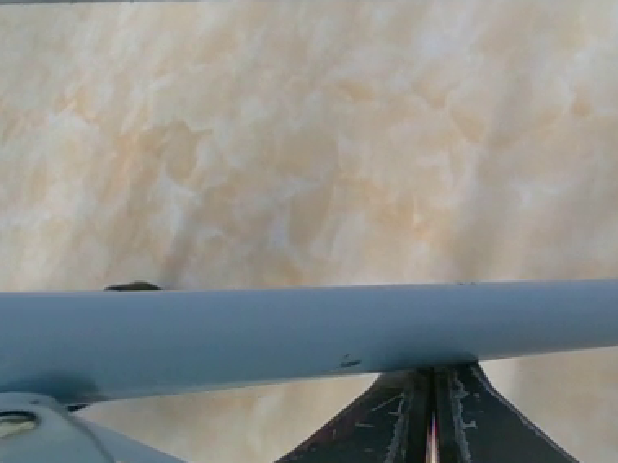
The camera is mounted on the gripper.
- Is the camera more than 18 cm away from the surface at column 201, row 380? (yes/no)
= No.
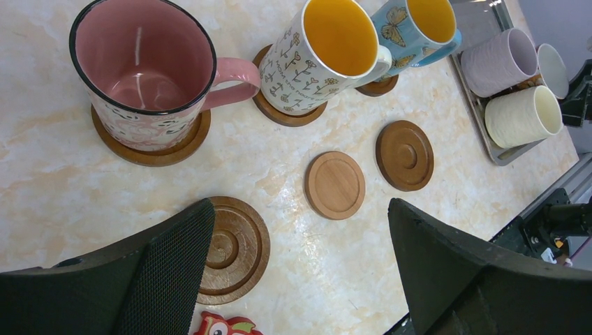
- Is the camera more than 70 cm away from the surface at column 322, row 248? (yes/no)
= No.
